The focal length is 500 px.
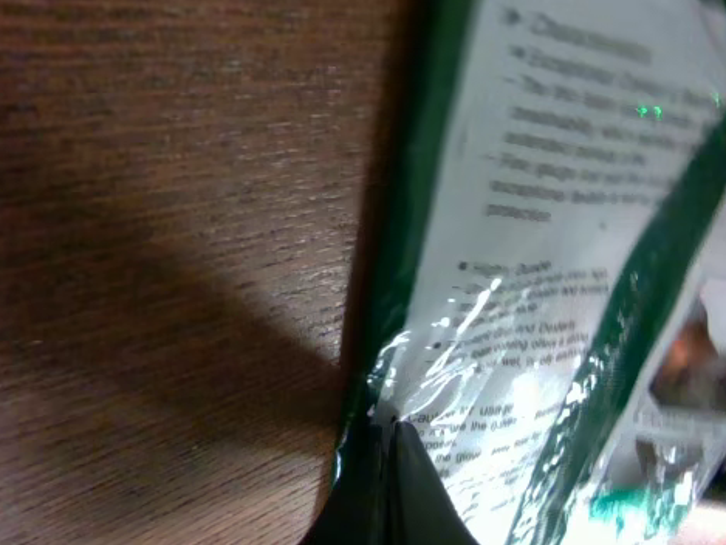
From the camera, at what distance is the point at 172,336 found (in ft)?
0.227

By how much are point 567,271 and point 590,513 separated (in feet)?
0.247

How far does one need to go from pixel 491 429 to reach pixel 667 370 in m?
0.062

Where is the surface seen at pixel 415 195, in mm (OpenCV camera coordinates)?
(8, -12, 78)

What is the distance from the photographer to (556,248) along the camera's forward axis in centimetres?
9.8

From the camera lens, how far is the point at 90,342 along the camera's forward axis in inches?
2.51

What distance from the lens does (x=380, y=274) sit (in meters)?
0.081

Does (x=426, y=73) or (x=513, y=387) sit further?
(x=513, y=387)

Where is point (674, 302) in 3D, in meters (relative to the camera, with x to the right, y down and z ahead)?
(0.080, 0.008, 0.125)

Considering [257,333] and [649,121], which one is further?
[649,121]

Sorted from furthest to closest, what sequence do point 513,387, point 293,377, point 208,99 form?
point 513,387, point 293,377, point 208,99

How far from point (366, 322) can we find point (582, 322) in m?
0.056

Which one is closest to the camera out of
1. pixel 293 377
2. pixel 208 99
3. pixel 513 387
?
pixel 208 99

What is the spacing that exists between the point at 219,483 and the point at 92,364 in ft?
0.103

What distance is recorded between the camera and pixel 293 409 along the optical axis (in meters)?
0.086

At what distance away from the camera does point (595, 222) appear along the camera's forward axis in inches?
4.00

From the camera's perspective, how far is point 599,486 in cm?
13.1

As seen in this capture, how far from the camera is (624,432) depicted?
13.1cm

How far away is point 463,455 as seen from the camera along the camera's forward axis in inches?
4.04

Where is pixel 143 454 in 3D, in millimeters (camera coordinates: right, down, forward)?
(-32, 26, 74)

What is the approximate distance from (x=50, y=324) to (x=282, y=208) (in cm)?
3.1

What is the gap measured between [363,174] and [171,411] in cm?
4.4

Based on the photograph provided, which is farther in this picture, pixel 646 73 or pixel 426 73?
pixel 646 73
